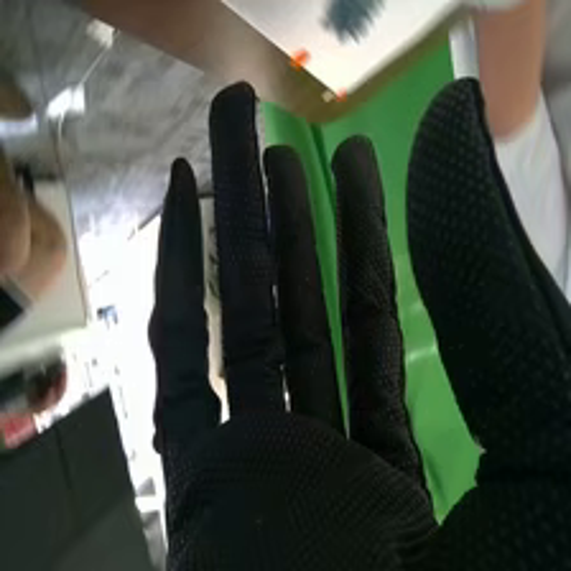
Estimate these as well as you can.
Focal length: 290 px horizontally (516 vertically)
Prompt: Which one's further back, the spot at pixel column 151, row 123 or the spot at pixel column 118, row 200?
Response: spot at pixel column 118, row 200

Prompt: Is the spot at pixel column 554, row 128 more remote from the camera than the spot at pixel column 49, row 460? Return a boolean.
Response: False

Prompt: Quick one: depth of the spot at pixel column 82, row 488? Use millimeters. Leave out the unit.
Response: 605

Prompt: i need the depth for the spot at pixel column 174, row 113
Use millimeters. Leave out the unit.
Response: 1776

